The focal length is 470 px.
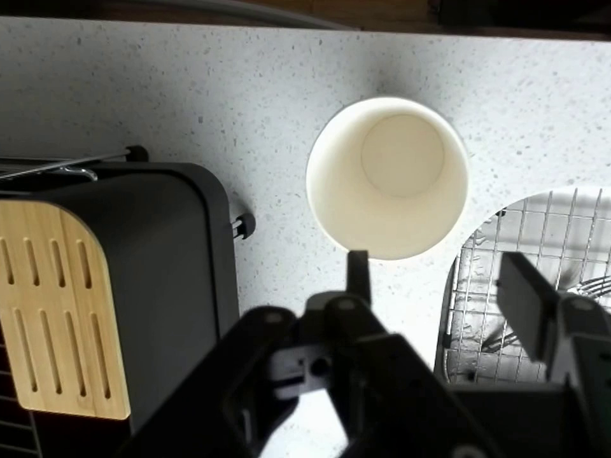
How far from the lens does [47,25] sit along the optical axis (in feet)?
1.321

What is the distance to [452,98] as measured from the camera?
332mm

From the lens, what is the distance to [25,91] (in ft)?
1.395

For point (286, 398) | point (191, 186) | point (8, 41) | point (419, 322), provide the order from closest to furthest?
point (286, 398) → point (191, 186) → point (419, 322) → point (8, 41)

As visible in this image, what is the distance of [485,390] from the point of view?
93 mm

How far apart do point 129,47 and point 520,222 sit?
458 mm

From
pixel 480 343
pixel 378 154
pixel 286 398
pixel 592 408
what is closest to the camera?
pixel 592 408

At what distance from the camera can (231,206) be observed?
404mm

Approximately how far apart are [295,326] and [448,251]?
27.3cm

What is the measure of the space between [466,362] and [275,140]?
1.436 ft

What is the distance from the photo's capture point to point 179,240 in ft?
0.931

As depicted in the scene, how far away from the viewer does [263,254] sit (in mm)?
409

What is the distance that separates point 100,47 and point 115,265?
0.250 m

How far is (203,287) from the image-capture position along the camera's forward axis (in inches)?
12.39

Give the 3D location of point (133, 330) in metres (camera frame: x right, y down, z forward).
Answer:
(-0.084, 0.050, 0.239)

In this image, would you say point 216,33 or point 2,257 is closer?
point 2,257

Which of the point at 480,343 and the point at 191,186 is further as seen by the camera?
the point at 480,343

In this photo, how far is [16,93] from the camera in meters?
0.428

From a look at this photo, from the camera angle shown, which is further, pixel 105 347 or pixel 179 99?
pixel 179 99

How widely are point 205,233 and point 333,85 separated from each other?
0.146 m

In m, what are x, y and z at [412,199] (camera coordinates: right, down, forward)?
(0.083, -0.023, 0.357)

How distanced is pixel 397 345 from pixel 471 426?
27 millimetres

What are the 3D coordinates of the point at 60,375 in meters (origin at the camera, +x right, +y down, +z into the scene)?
(-0.119, 0.072, 0.241)
